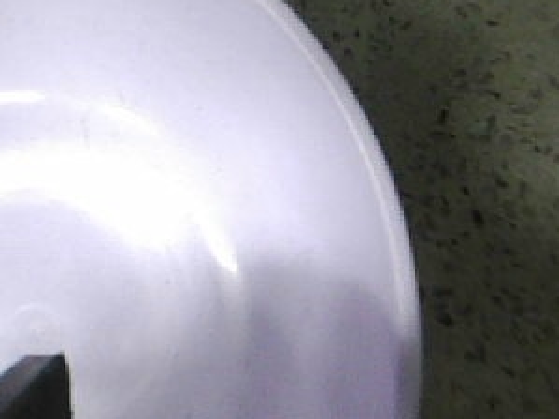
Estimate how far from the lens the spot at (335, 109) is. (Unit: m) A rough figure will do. 0.13 m
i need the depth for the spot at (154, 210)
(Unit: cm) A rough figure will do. 18 cm
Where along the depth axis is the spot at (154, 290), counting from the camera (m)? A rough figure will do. 0.18 m
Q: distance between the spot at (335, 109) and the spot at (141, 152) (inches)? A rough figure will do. 2 in
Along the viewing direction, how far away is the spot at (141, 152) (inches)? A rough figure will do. 7 in
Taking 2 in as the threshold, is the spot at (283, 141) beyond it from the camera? Yes
